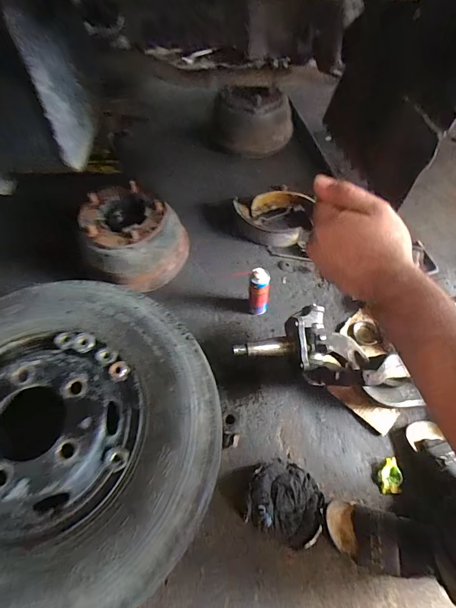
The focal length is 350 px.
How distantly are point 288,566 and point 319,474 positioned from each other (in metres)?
0.196

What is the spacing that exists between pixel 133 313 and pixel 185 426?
29.4cm

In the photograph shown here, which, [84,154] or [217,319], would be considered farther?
[217,319]

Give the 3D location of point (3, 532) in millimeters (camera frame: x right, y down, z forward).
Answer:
(-395, 402, 624)

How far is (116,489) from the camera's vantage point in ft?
2.139

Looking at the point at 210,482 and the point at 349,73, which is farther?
the point at 349,73

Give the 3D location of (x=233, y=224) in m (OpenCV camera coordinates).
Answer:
(0.020, -0.271, 1.208)

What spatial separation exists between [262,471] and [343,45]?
103.0cm

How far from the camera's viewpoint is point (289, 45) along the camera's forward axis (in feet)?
3.390

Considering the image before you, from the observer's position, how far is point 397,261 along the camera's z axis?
0.949 feet

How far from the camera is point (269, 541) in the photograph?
75.4 cm

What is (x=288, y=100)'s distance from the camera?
1.345 metres

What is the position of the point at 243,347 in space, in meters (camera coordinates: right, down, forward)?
(0.038, 0.108, 0.873)

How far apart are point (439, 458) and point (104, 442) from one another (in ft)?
2.423

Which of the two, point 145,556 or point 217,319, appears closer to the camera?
point 145,556

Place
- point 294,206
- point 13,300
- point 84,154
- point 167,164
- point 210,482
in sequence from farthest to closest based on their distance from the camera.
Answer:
point 167,164
point 294,206
point 13,300
point 84,154
point 210,482

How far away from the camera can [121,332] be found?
0.812 meters

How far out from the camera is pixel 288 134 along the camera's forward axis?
56.42 inches

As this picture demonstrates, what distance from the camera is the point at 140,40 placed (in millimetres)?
1023

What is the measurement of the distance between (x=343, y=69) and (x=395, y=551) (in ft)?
3.695

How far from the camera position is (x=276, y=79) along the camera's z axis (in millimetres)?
1051

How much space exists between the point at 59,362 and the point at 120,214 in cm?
50.8

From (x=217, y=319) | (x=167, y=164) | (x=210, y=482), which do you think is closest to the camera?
(x=210, y=482)
